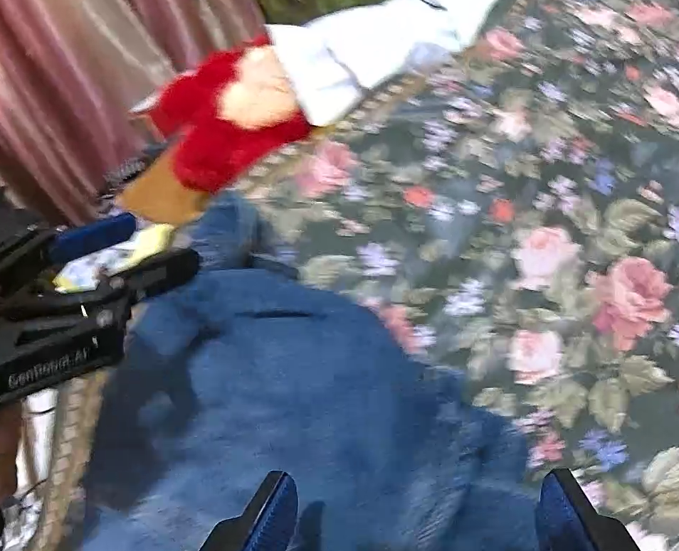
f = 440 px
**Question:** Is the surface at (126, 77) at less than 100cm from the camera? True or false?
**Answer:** False.

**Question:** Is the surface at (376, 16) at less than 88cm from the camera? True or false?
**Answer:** True.

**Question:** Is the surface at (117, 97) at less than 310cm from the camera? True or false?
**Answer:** True.

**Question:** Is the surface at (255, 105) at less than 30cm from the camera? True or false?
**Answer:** False.

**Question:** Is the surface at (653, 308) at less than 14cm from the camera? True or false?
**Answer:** False.

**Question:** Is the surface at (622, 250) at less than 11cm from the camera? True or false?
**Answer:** False.

